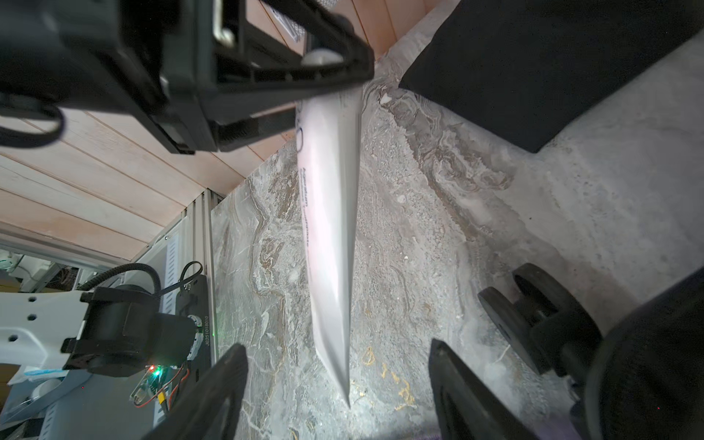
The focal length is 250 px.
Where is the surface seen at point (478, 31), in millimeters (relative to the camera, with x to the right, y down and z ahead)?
(186, -223, 316)

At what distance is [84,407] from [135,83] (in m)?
0.661

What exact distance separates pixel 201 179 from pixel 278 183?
233 mm

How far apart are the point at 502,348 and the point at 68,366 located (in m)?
0.407

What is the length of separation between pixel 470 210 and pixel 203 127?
0.250m

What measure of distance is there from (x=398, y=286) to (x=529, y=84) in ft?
0.803

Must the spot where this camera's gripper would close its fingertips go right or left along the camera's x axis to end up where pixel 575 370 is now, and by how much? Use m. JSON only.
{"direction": "right", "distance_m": 0.135}

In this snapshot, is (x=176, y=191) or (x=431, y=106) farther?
(x=176, y=191)

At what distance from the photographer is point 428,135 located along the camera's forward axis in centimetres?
32.2

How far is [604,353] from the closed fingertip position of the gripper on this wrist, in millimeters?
105

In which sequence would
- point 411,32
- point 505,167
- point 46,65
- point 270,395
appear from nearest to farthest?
point 46,65, point 505,167, point 270,395, point 411,32

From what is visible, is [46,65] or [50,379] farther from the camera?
[50,379]

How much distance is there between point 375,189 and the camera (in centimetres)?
33.0

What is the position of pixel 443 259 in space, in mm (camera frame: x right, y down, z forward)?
(110, 41, 249)

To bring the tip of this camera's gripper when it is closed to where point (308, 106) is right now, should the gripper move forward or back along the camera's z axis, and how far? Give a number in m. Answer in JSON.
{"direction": "forward", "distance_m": 0.023}

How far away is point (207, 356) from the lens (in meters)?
0.349

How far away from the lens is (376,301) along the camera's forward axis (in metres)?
0.266

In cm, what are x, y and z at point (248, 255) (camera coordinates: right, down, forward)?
(-14.2, 6.1, 40.5)

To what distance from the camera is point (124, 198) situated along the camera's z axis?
0.527 meters

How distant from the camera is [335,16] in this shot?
0.353ft

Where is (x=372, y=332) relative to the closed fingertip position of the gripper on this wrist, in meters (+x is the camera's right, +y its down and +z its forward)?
(0.040, 0.063, 0.160)

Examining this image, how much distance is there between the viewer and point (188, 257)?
1.617 feet

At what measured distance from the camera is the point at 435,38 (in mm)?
355

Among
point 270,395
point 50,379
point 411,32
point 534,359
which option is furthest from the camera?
point 50,379

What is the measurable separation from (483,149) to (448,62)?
0.129m

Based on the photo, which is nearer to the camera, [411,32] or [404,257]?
[404,257]

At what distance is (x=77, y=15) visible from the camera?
0.056m
